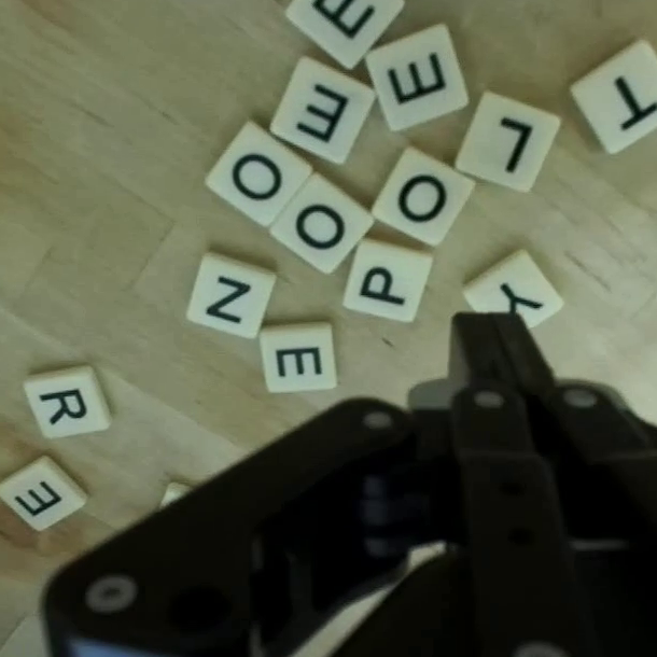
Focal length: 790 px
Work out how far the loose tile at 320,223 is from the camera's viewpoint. About 187 mm from the camera.
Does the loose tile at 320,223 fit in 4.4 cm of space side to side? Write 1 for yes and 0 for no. 1
